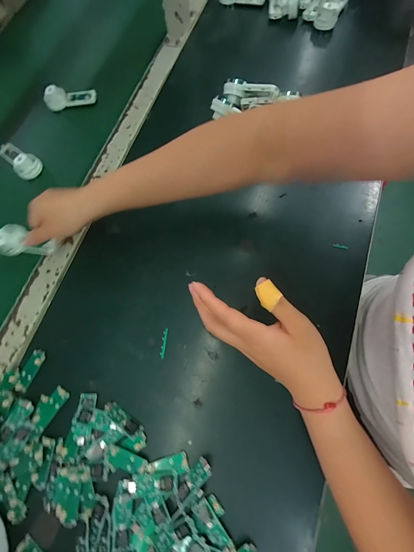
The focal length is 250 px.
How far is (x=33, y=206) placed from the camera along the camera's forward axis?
0.32 m

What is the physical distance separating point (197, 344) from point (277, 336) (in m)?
0.13

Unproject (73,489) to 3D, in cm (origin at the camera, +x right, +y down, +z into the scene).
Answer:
(-14.6, 23.4, 26.9)

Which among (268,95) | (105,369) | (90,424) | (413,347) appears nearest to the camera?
(413,347)

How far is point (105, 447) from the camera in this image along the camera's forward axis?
0.937 feet

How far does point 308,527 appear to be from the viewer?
257 mm

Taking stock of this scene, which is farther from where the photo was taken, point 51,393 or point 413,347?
point 51,393

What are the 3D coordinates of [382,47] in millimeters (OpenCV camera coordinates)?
(355, -464, 500)

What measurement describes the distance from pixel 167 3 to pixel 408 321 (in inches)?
24.89

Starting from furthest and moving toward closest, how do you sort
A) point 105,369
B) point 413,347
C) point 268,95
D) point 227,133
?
point 268,95
point 105,369
point 227,133
point 413,347

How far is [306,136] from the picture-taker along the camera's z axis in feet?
0.72

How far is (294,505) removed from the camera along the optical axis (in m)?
0.27

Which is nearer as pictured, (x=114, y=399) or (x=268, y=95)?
(x=114, y=399)

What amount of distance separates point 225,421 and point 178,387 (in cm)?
6.8

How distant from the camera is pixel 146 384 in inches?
12.19

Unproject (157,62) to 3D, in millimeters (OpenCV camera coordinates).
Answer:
(-97, -416, 480)

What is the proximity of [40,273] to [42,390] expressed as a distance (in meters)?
0.16

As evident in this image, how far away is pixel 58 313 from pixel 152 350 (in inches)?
5.67

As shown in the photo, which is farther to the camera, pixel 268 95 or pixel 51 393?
pixel 268 95

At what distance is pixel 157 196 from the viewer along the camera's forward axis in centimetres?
30.3

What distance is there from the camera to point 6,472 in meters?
0.28

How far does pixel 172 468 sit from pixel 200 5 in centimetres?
81.5

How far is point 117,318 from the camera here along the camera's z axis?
34.1 centimetres
